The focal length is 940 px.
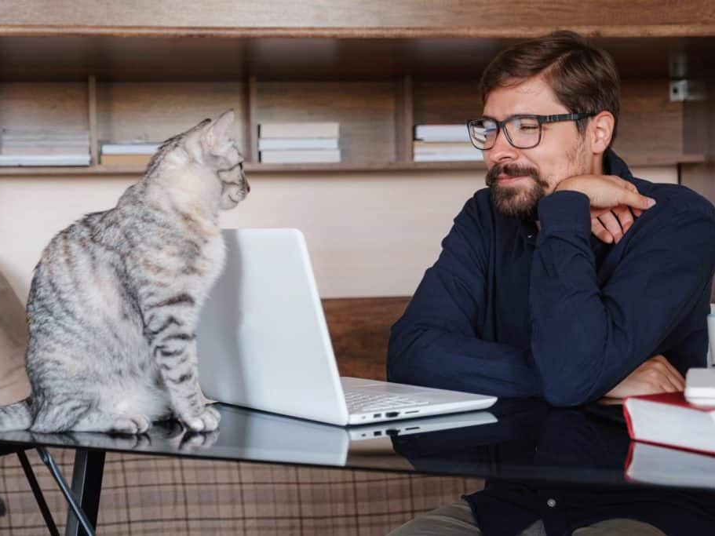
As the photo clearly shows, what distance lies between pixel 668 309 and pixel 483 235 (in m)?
0.48

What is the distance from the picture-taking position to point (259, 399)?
4.03 feet

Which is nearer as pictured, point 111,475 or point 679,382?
point 679,382

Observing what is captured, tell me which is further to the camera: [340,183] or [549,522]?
[340,183]

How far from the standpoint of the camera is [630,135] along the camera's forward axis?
3.19 meters

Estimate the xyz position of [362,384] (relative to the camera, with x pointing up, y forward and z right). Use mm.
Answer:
(-176, 1418, 8)

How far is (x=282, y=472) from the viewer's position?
2288 mm

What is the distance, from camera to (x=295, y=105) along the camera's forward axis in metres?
3.06

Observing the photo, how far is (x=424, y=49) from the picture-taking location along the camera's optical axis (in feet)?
8.46

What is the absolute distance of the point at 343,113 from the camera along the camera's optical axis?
10.1 ft

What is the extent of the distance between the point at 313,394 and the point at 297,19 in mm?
1485

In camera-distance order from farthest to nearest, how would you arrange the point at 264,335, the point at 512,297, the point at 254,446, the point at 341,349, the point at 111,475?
the point at 341,349 → the point at 111,475 → the point at 512,297 → the point at 264,335 → the point at 254,446

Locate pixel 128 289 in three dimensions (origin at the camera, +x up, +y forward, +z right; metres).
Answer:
(-0.03, 1.14, -0.28)

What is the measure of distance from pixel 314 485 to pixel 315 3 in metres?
1.21

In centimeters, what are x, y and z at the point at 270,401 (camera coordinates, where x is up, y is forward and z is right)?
(-17, 121, -11)

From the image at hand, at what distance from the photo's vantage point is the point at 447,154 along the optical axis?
2926 mm

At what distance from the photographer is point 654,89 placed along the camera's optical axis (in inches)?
126

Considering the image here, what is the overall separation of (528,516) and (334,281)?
1.86 meters

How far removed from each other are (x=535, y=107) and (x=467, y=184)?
59.2 inches

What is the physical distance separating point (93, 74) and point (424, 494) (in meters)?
1.58

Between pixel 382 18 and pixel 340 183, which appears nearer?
pixel 382 18

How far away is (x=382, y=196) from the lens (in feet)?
10.2

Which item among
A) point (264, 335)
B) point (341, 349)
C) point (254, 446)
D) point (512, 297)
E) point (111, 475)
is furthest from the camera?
point (341, 349)
